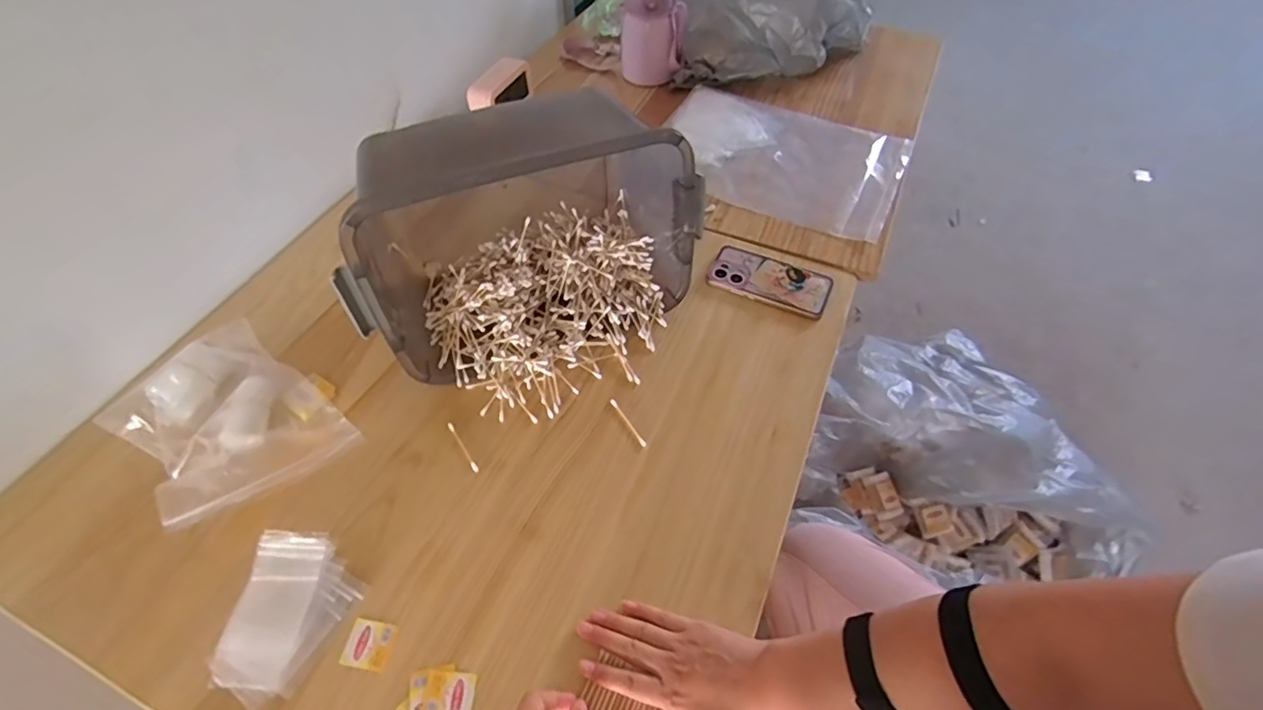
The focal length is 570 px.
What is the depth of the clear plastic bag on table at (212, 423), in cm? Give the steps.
Edges: (161, 523), (338, 409)
Real size ≈ 23.6 cm
Size in the image = √((338 − 161)² + (523 − 409)²) = 211 px
Distance = focal length × real size / size in the image = 570 × 23.6 / 211 = 63.8 cm
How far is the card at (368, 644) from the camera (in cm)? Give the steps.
Edges: (376, 620), (360, 670)
Real size ≈ 4.8 cm
Size in the image = √((376 − 360)² + (670 − 620)²) = 52 px
Distance = focal length × real size / size in the image = 570 × 4.8 / 52 = 52.6 cm
